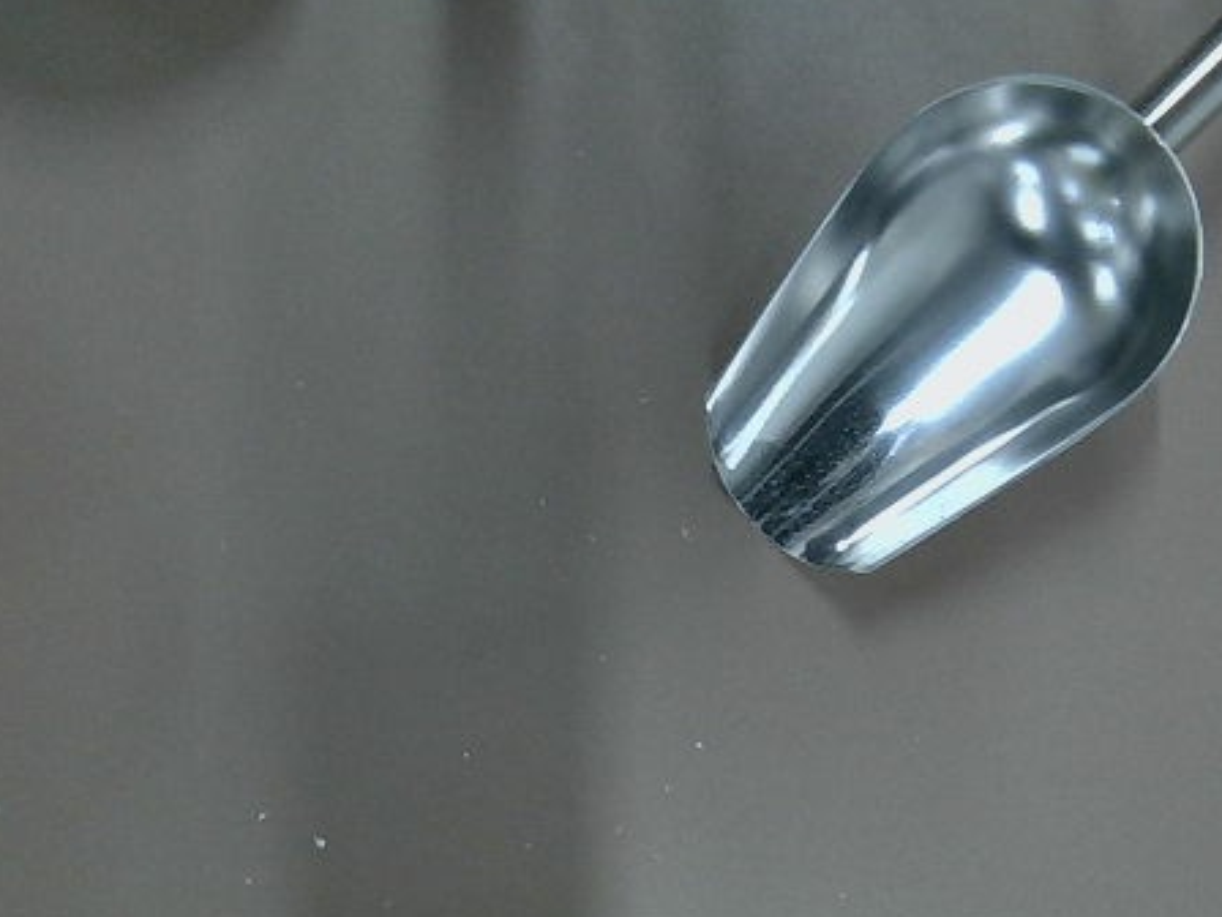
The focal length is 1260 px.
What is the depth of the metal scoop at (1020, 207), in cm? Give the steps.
Physical size ≈ 9.3 cm
Opposite edges: (925, 112), (1166, 353)
Apparent size = √((1166 − 925)² + (353 − 112)²) = 341 px
Depth = focal length × physical size ÷ apparent size = 1260 × 9.3 ÷ 341 = 34.4 cm
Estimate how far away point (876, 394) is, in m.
0.360
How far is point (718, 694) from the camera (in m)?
0.378
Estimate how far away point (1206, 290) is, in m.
0.376
